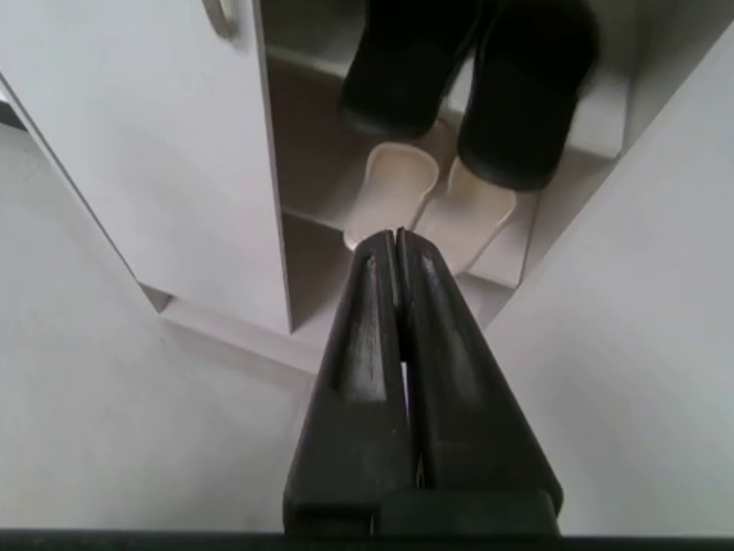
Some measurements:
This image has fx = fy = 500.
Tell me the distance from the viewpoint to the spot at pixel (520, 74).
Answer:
41.3 centimeters
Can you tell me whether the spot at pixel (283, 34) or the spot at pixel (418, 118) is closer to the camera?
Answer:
the spot at pixel (418, 118)
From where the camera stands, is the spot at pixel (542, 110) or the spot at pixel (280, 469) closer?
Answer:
the spot at pixel (542, 110)
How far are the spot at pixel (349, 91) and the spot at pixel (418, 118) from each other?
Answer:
6.6 centimeters
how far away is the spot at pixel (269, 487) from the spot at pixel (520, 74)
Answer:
67.0 centimeters
